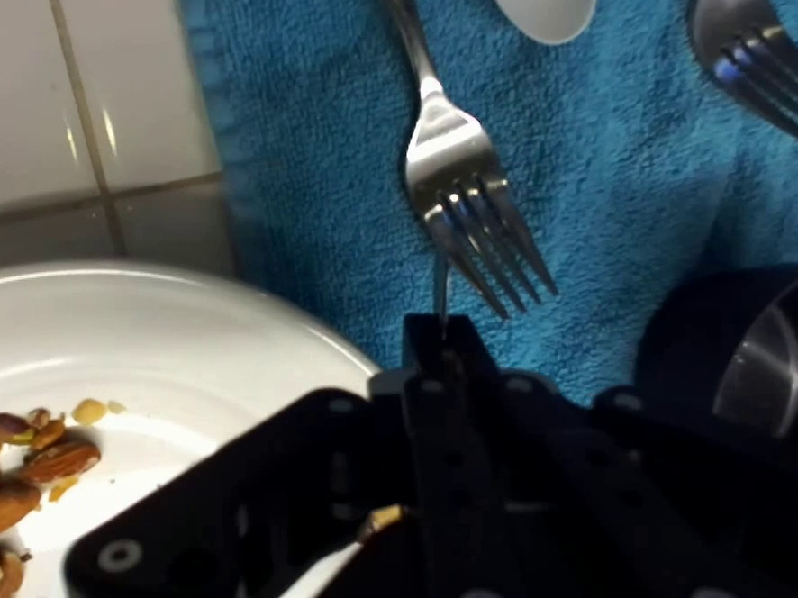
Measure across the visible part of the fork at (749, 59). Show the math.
Real span ≈ 2.6 cm
Opposite edges: (719, 84), (785, 31)
Apparent span = √((785 − 719)² + (84 − 31)²) = 85 px
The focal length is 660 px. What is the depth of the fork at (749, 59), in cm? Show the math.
Distance from the camera = focal length × real span ÷ apparent span = 660 × 2.6 ÷ 85 = 20.2 cm
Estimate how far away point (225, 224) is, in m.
0.19
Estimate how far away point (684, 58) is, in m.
0.21
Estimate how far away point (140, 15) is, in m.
0.18
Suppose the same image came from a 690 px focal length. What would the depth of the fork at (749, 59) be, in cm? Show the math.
Distance from the camera = focal length × real span ÷ apparent span = 690 × 2.6 ÷ 85 = 21.1 cm
